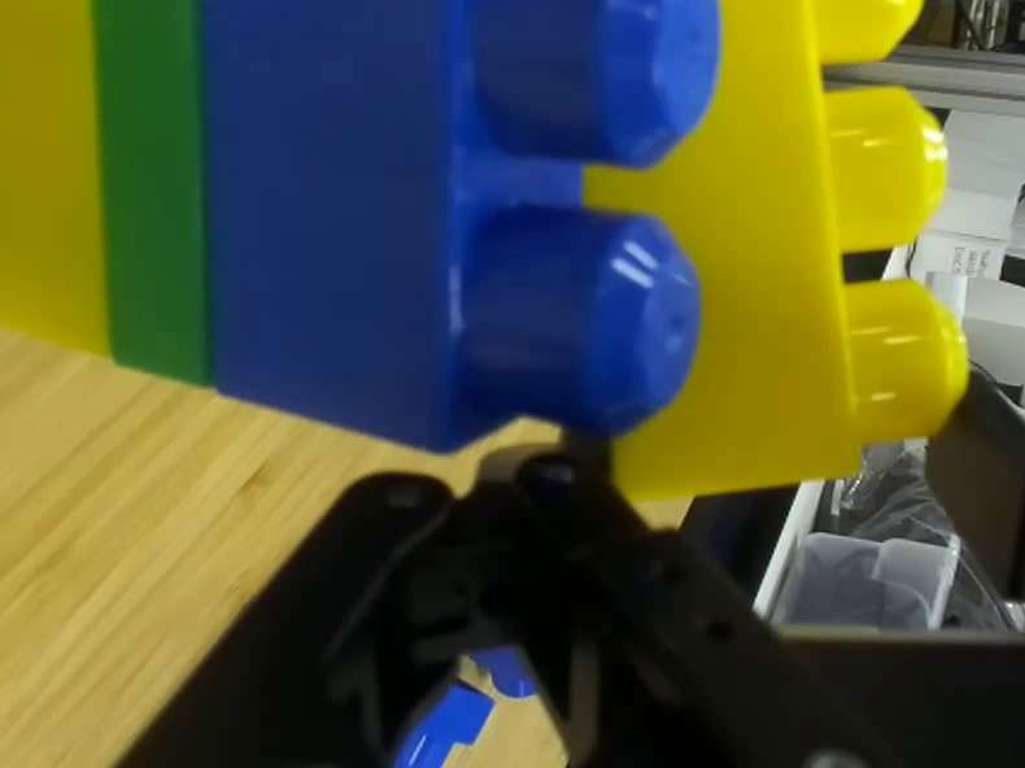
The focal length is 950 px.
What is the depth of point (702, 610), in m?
0.090
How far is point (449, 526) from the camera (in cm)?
11.5
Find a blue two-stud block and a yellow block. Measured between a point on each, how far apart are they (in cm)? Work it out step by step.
Blue two-stud block: pixel (459, 39), depth ≈ 10.1 cm
Yellow block: pixel (823, 376), depth ≈ 13.5 cm
Offset across the image ≈ 6.0 cm
Depth offset = 13.5 - 10.1 = 3.4 cm
Straight-line distance = √(offset across the image² + depth offset²) = √(6.0² + 3.4²) = 6.9 cm
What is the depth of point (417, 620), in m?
0.109
